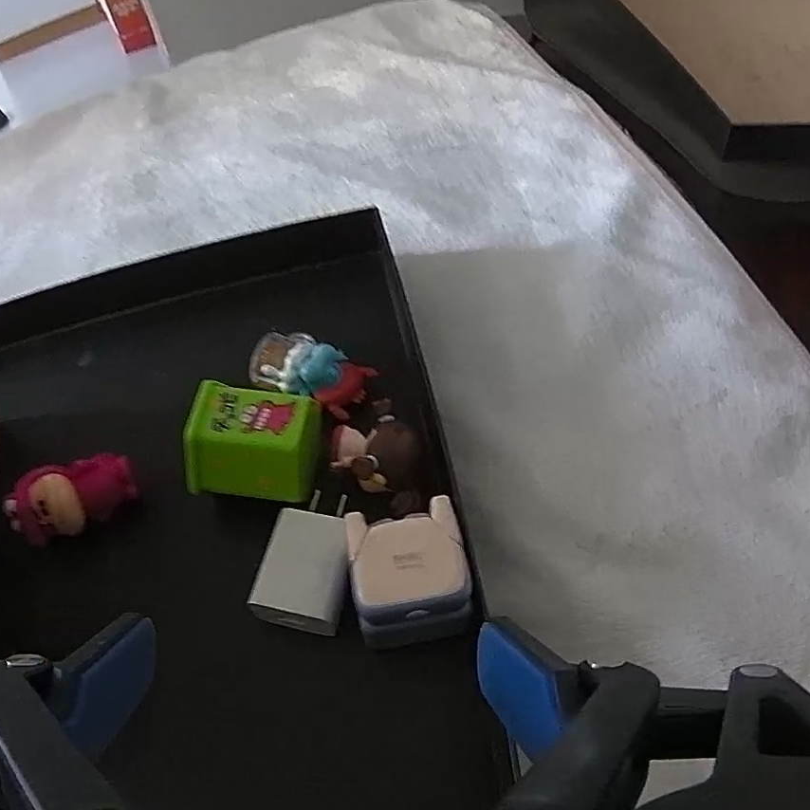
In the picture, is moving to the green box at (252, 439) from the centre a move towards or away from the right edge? Away from
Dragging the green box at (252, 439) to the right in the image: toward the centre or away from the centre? Toward the centre
